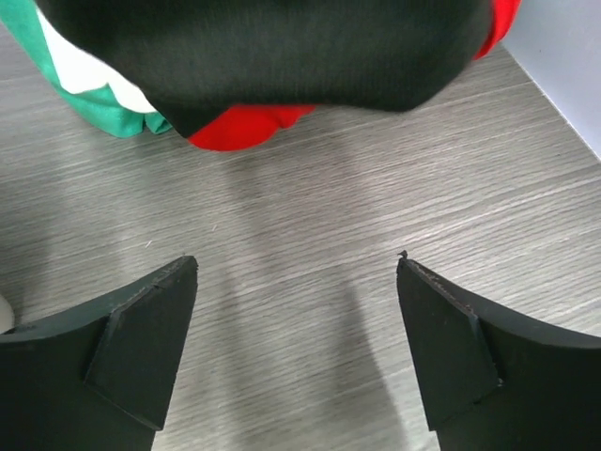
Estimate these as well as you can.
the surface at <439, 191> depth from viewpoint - 23.7 cm
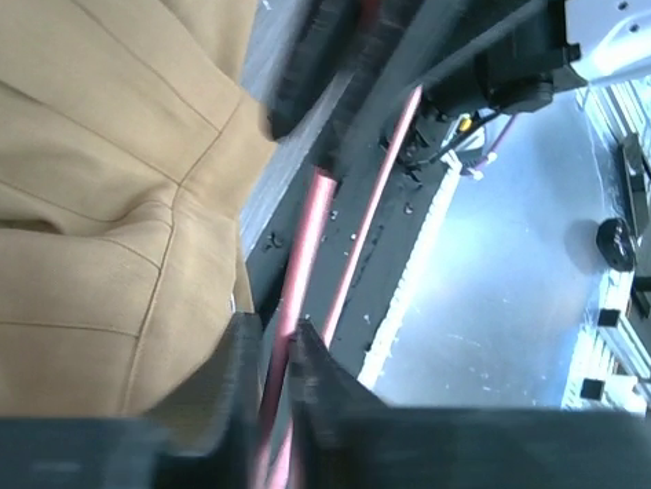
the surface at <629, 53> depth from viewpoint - 40.9 cm
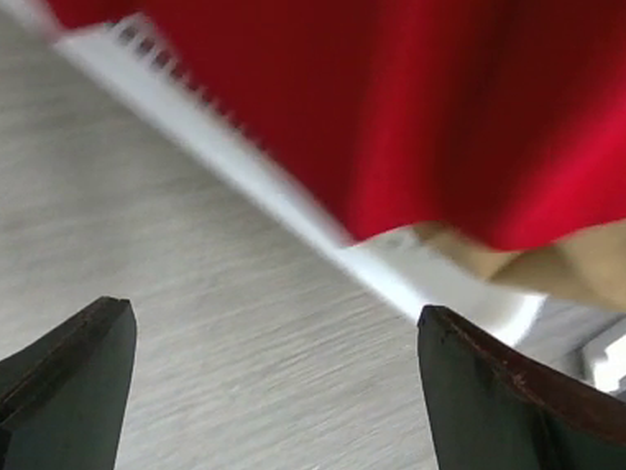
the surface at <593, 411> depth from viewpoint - 8.4 cm
